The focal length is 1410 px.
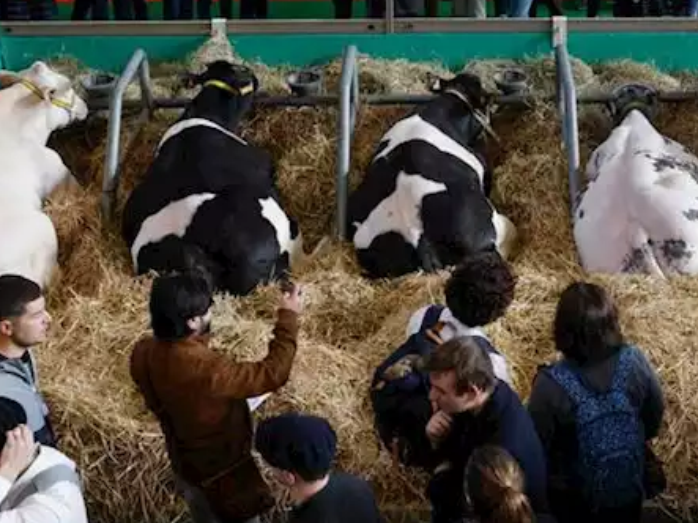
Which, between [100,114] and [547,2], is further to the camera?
[547,2]

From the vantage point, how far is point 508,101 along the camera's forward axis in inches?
314

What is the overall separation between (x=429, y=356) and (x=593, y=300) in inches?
22.3

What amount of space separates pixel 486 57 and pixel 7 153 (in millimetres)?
2972

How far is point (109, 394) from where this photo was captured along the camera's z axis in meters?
5.90

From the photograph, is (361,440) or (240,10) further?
(240,10)

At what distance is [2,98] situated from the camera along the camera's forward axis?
308 inches

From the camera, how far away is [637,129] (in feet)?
24.2

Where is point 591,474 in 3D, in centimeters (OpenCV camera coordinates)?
(77, 67, 448)

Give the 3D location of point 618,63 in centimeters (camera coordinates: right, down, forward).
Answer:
(165, -121, 847)

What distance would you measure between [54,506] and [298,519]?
63 cm

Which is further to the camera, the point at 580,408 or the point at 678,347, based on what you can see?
the point at 678,347

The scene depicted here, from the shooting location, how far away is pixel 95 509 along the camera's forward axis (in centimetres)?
558

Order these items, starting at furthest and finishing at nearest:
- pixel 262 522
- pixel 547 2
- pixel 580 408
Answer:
pixel 547 2 → pixel 262 522 → pixel 580 408

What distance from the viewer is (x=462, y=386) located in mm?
4010

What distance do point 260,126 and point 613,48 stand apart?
88.2 inches

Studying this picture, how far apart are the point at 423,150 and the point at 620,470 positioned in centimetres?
300

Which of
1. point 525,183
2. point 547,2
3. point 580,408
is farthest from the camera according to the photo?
point 547,2

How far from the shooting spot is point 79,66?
8.69 m

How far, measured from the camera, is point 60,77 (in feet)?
26.0

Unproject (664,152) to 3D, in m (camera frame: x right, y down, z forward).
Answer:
(1.64, -0.57, 7.21)

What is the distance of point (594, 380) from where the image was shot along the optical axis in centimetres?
440

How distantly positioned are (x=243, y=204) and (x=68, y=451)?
5.42 ft
